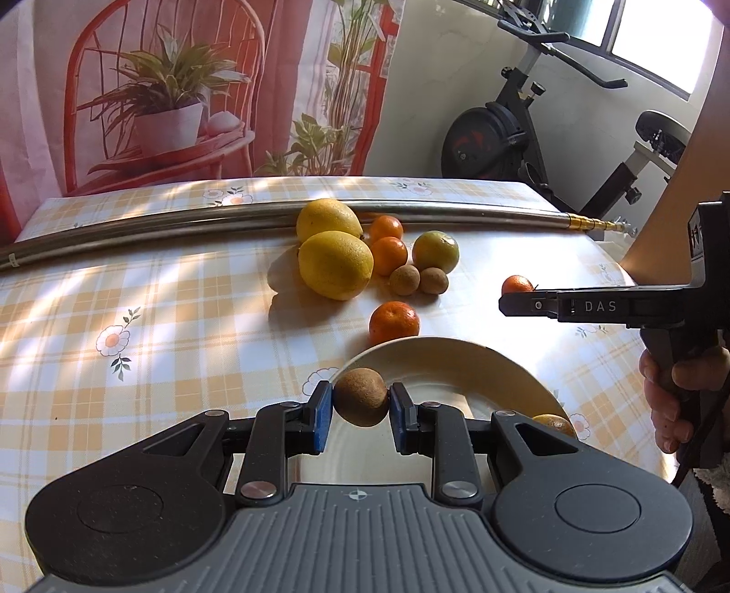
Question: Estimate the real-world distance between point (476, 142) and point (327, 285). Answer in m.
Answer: ~1.276m

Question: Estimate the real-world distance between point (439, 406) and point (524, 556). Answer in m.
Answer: ~0.068m

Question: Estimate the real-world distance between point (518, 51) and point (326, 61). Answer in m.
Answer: ~1.174m

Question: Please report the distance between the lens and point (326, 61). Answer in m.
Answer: ~0.683m

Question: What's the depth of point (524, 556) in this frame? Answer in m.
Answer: ~0.039m

